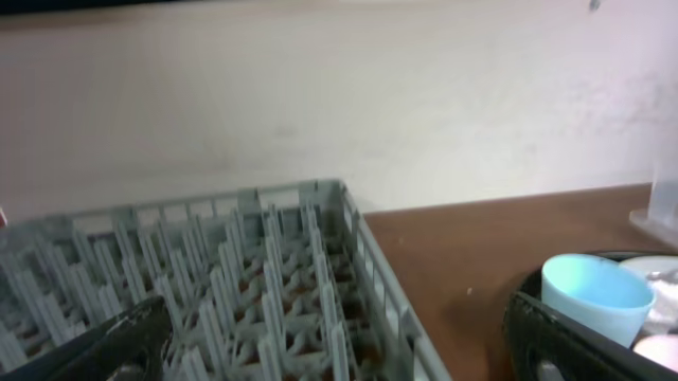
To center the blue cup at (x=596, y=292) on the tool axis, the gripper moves 23.6 cm to the right and 14.8 cm down.
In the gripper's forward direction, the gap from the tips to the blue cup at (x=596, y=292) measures 16.9 cm.
